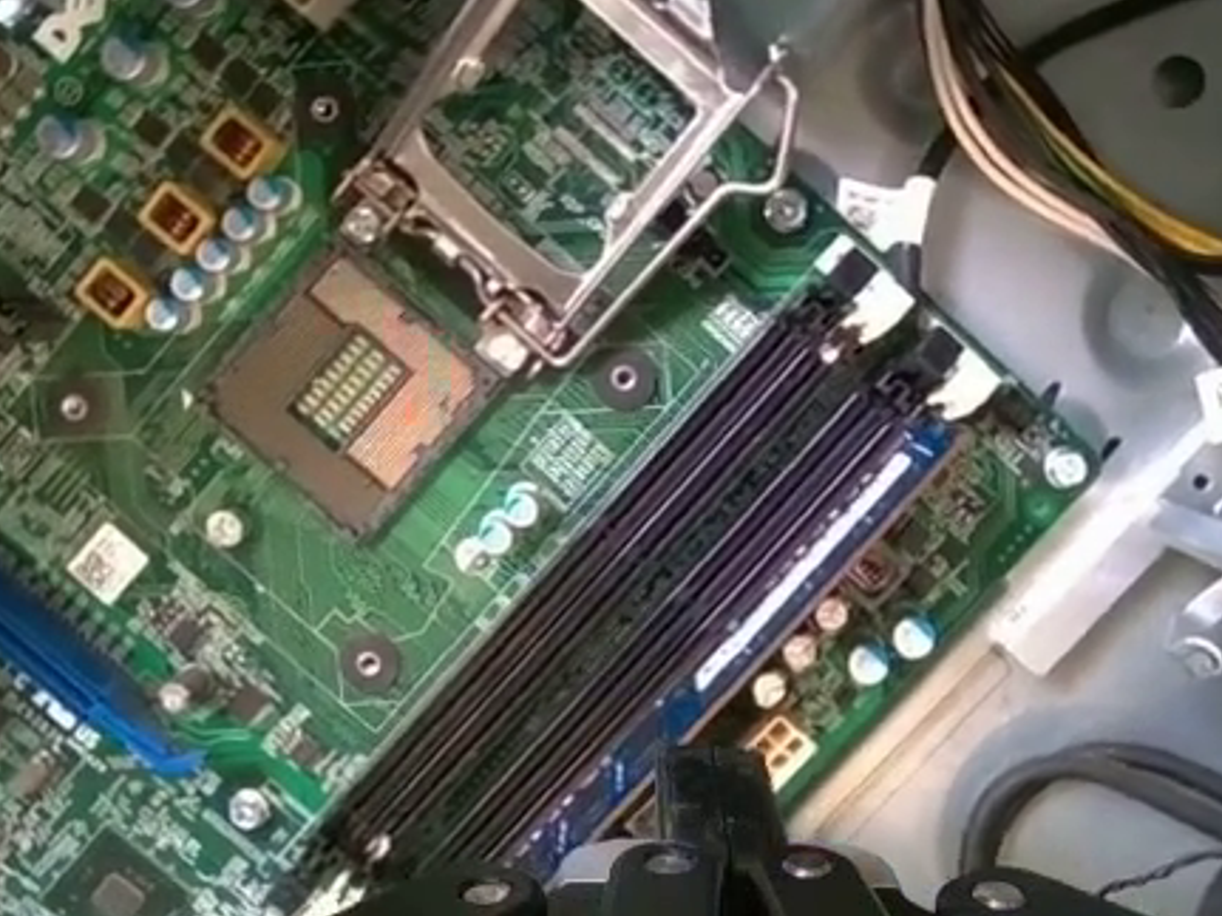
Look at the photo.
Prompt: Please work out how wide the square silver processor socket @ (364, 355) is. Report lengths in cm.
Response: 3.9 cm.

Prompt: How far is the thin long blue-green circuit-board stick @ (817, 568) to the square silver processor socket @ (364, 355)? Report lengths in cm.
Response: 9.4 cm.

